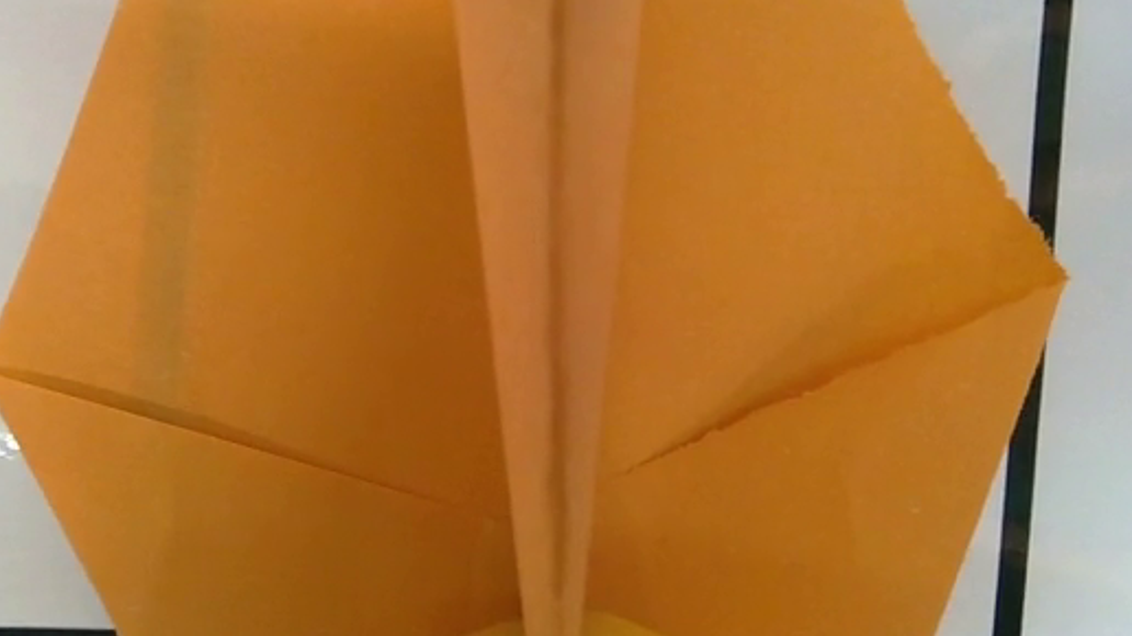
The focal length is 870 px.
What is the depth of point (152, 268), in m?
0.085
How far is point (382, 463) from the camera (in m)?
0.087
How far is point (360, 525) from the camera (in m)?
0.087
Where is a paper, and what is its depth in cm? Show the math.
Pixel: (527, 207)
Edges: (5, 313), (1049, 313)
Size in pixels = 1049 - 5 = 1044 px
Actual size: about 11.1 cm
Distance = focal length * actual size / size in pixels = 870 * 11.1 / 1044 = 9.2 cm
